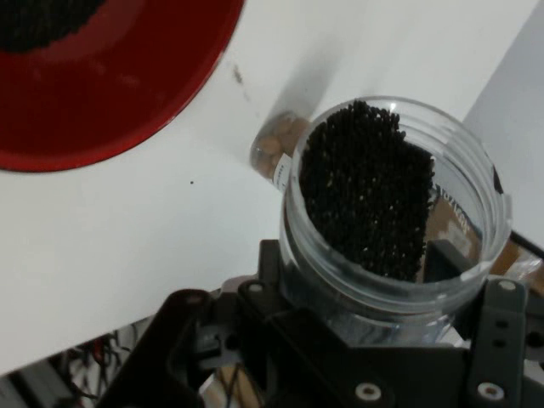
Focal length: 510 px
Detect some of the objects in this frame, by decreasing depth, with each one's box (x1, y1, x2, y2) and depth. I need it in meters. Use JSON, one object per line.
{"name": "small jar of nuts", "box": [250, 112, 309, 192], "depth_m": 0.424}
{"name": "red plate", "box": [0, 0, 243, 172], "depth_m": 0.246}

